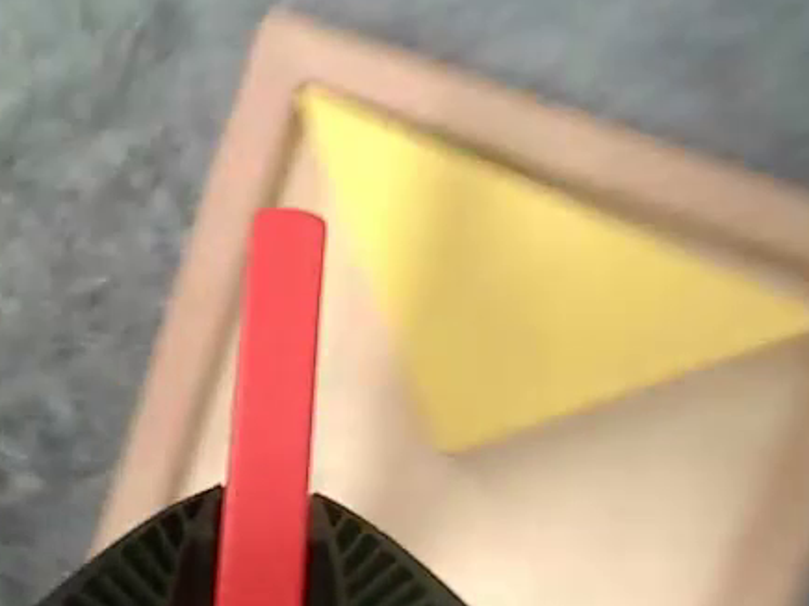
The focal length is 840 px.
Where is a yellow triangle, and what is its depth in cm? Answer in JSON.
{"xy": [522, 303], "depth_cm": 14.8}
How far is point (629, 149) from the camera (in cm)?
14.6
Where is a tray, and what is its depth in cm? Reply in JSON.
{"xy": [192, 303], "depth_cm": 16.0}
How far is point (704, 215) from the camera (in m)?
0.15
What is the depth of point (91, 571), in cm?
10.4
